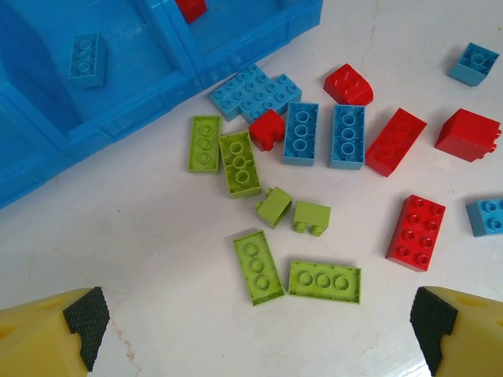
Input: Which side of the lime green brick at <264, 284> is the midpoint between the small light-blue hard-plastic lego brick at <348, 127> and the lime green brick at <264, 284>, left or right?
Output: right
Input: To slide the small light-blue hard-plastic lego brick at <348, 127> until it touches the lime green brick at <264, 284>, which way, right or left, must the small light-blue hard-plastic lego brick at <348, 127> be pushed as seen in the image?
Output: left
